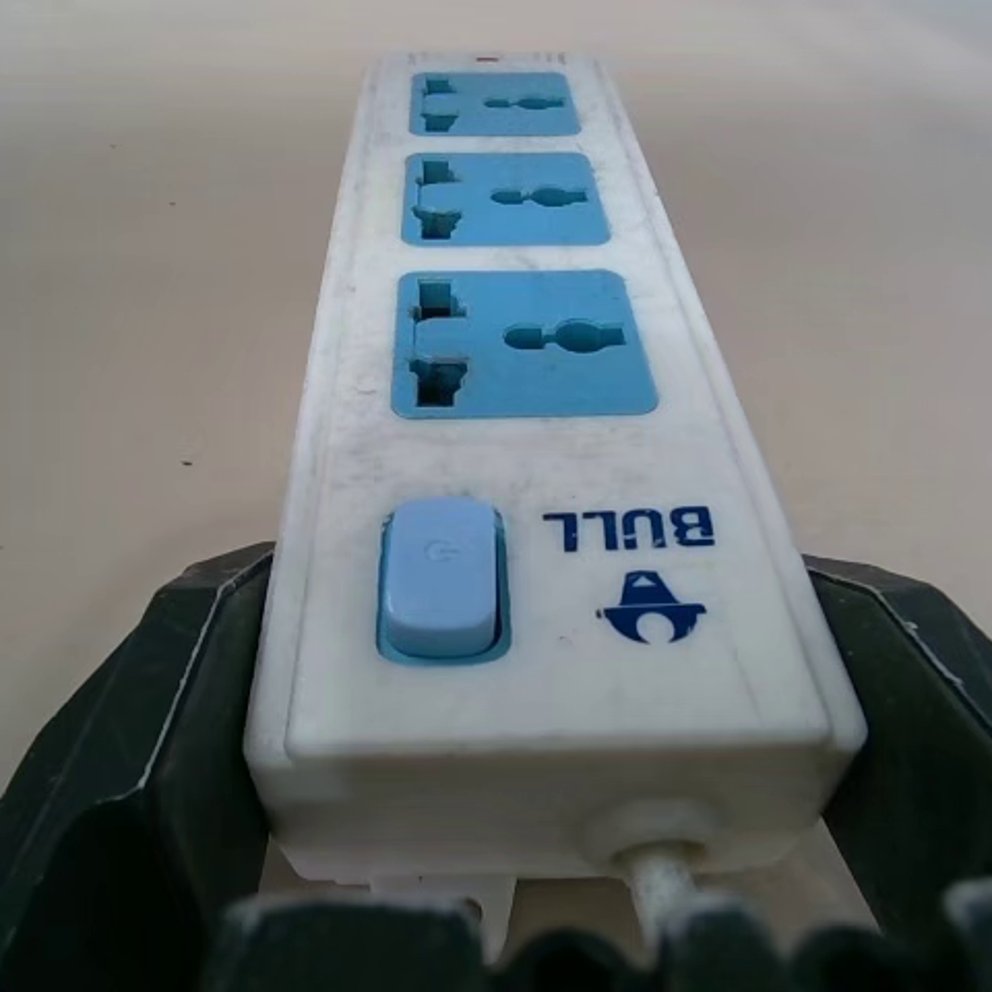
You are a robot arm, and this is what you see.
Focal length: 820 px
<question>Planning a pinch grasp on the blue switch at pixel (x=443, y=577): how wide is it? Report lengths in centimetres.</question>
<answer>1.1</answer>
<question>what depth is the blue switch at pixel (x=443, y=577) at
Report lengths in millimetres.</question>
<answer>72</answer>
